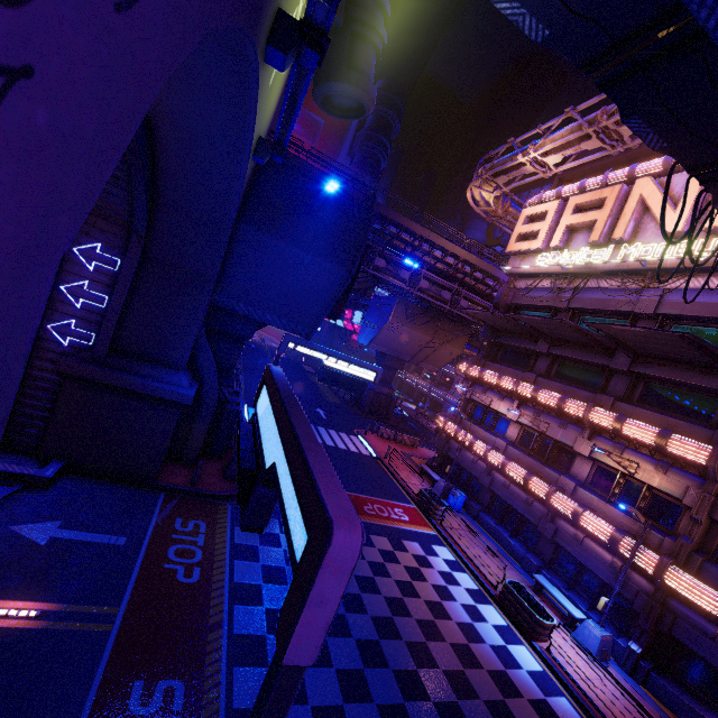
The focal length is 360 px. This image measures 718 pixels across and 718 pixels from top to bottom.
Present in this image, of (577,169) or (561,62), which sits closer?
(577,169)

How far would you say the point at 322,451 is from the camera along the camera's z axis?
3619mm

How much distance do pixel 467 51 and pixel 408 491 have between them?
85839mm

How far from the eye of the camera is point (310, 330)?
59.8 feet

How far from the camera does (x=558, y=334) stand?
68.0 feet

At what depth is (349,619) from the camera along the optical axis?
1159 centimetres

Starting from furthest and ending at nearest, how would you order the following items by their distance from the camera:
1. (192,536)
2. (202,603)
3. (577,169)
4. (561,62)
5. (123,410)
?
(561,62), (577,169), (123,410), (192,536), (202,603)

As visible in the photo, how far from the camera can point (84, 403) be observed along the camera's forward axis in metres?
13.0

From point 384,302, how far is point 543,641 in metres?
32.0

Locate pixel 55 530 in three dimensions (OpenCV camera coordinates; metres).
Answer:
(-8.97, 5.06, 10.61)

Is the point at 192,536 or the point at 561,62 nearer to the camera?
the point at 192,536

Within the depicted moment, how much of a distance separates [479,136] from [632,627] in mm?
83801

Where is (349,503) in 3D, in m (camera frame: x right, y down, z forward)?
(-0.07, 1.11, 2.77)

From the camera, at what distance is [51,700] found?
6879mm

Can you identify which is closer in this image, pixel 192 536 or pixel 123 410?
pixel 192 536

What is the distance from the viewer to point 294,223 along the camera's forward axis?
14.2 meters

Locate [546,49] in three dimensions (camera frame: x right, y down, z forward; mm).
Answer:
(33729, -55477, 64438)

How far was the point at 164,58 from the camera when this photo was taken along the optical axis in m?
2.08

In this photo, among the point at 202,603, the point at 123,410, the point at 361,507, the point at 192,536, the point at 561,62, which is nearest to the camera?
the point at 202,603

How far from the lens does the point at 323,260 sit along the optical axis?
14.9 metres

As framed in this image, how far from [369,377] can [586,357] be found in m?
12.3

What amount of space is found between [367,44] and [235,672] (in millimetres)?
20691

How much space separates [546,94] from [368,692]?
92.6 metres
